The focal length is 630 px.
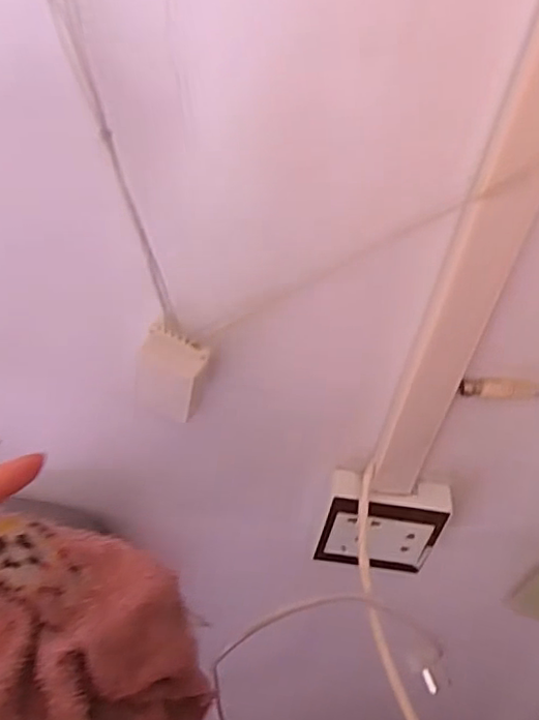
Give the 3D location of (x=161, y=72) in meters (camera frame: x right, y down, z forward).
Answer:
(-0.047, -0.126, 0.283)

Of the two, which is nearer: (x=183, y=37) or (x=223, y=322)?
(x=183, y=37)

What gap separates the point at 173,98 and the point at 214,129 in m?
0.024

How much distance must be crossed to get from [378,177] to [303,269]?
65 mm

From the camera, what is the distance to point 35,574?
250 mm

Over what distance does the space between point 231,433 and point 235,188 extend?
201 mm

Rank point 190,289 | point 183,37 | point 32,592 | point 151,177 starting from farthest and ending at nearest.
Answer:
point 190,289 > point 151,177 > point 183,37 > point 32,592

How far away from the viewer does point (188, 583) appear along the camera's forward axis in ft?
1.716

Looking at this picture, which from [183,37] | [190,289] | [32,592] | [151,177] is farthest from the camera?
[190,289]

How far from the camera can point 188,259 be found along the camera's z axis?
34.6 centimetres

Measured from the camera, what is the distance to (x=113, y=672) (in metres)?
0.251

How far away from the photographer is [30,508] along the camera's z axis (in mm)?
435

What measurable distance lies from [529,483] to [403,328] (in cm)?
21.6

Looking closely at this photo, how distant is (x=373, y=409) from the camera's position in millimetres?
413

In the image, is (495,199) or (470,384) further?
(470,384)

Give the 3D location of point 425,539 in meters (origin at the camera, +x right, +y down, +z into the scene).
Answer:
(0.114, 0.132, 0.460)

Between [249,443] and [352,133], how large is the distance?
24.1 centimetres

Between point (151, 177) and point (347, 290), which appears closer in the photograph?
point (151, 177)

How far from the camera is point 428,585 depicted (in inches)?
26.71

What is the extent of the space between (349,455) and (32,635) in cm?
25.3

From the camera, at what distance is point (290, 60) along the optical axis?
0.287m

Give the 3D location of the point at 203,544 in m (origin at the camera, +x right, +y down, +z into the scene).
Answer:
(-0.054, 0.152, 0.515)

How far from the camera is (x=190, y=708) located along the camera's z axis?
0.291 m
